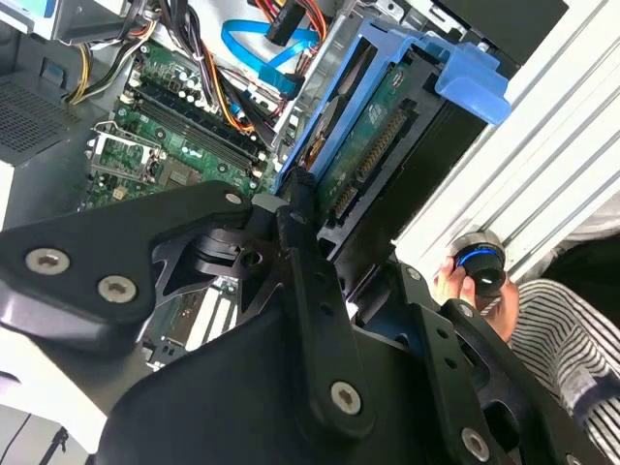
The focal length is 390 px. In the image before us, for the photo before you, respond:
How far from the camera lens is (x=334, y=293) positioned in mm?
87

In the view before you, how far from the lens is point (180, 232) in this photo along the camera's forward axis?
0.290ft

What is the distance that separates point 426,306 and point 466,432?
0.048 meters

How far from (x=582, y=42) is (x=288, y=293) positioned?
44.2cm

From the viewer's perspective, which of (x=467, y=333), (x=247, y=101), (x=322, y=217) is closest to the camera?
(x=467, y=333)

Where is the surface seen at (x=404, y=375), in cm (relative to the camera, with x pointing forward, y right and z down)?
(8.3, 2.1, 3.1)

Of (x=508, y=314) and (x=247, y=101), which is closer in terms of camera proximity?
(x=247, y=101)

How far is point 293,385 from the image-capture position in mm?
67

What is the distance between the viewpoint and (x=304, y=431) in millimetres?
61

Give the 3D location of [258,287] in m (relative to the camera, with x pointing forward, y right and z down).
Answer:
(0.107, -0.014, 0.016)

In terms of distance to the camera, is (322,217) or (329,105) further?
(329,105)

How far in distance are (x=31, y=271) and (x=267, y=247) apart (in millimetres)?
59

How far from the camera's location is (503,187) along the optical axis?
45.3cm

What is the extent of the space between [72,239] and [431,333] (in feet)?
0.260

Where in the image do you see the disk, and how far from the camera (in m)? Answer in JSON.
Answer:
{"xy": [373, 126], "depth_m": 0.119}

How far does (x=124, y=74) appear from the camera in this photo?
0.388 metres

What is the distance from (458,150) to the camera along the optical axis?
0.109 metres

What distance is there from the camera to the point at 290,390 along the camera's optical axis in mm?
67
